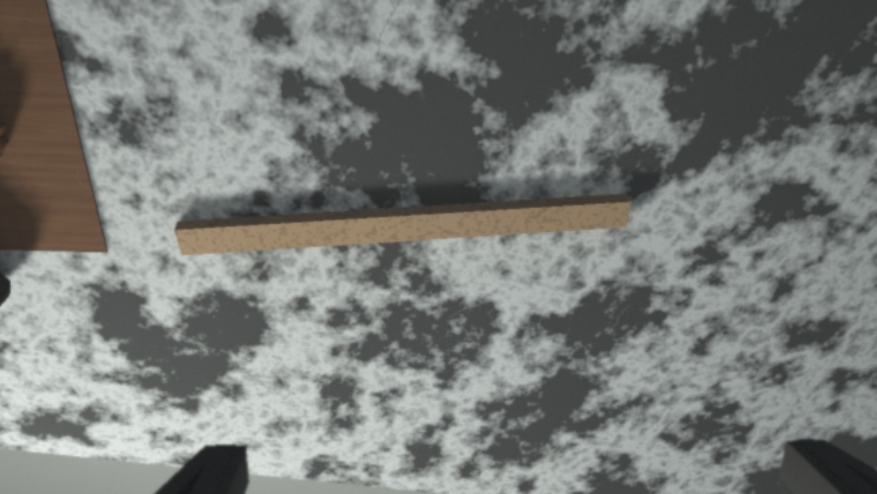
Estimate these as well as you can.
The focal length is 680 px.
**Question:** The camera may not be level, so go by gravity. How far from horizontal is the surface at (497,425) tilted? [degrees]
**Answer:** 0

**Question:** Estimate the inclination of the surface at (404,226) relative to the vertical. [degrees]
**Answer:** 90

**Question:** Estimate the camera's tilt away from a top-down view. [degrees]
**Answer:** 35

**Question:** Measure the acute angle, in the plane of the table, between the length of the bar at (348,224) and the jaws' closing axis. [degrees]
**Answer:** 3

